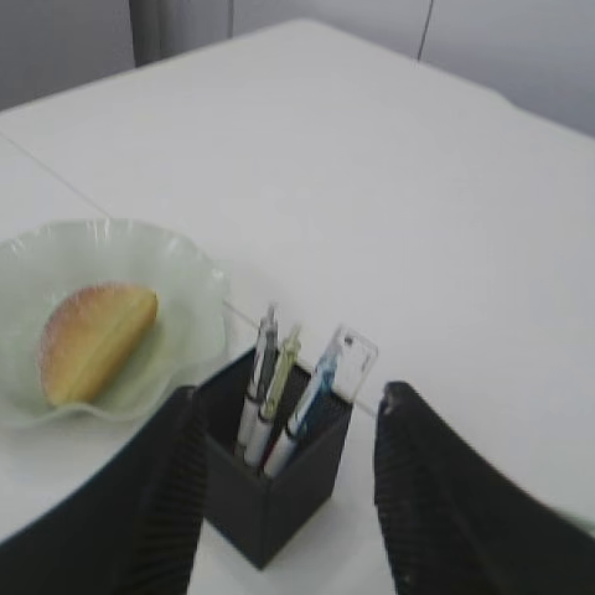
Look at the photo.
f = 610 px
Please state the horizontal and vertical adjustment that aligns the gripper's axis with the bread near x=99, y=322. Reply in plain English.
Move 13.1 centimeters left and 14.3 centimeters down.
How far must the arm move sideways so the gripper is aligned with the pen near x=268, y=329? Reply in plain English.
Just about 0.8 centimeters left.
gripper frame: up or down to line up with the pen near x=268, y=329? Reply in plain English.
The gripper should go down.
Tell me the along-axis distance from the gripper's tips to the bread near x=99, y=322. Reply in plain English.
29.2 centimeters ahead.
